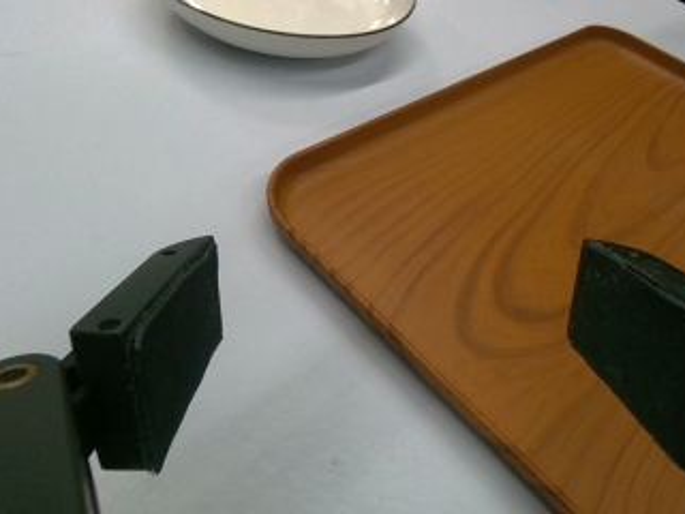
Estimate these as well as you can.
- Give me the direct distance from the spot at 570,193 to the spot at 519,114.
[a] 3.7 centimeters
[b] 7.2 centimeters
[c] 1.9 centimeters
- b
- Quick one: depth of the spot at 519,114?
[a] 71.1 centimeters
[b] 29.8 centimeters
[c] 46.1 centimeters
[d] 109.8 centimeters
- b
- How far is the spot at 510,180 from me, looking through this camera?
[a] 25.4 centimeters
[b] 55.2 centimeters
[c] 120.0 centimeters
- a
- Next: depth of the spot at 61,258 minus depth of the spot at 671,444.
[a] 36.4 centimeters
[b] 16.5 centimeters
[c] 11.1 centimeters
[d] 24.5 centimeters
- c
